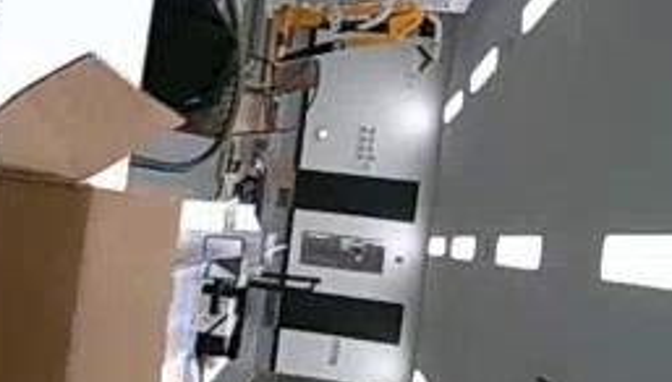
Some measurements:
Operator: How far does the camera sit from point x=560, y=24?
Robot: about 5.31 m
Operator: Not the pixel distance, the real one: how far is point x=560, y=24 from point x=205, y=43?
Robot: about 4.73 m
Operator: So how much further back is point x=403, y=221 than point x=92, y=35, then?
Robot: about 9.35 m
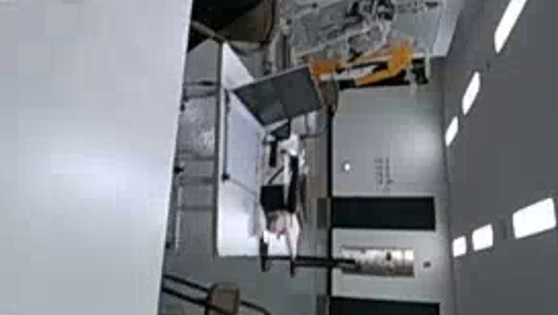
Operator: How far does the camera sit from point x=103, y=105?
Robot: about 0.47 m
Operator: Not the pixel distance, the real one: how far is point x=383, y=56 from point x=493, y=33?
Robot: about 1.48 m
